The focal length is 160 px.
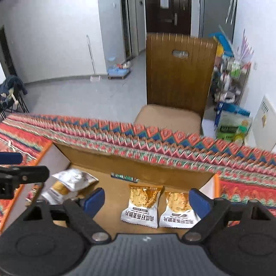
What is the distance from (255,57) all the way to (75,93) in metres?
2.404

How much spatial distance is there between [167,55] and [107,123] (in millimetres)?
580

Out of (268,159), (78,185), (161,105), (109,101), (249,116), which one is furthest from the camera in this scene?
(109,101)

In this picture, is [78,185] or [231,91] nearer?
[78,185]

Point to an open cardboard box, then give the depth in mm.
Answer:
(138, 167), 266 mm

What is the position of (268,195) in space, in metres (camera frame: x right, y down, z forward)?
(0.278, 0.115, 0.233)

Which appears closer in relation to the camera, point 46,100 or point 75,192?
point 75,192

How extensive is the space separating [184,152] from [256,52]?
4.843 ft

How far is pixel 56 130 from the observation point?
0.441m

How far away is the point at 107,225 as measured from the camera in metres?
0.236

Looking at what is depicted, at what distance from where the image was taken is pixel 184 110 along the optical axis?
0.915 m

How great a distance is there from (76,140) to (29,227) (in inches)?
14.60

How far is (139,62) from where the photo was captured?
10.046 feet

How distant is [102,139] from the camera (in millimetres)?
394

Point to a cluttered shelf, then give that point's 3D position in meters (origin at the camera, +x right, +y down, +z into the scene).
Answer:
(231, 80), at (0.980, -0.642, 1.397)

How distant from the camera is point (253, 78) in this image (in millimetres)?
1113

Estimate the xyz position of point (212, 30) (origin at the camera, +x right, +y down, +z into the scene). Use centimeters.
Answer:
(110.0, -170.6, 184.0)

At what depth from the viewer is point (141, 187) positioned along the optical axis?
0.274 m

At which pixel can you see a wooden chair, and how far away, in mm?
[178, 76], 811 mm

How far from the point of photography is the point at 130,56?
10.710ft
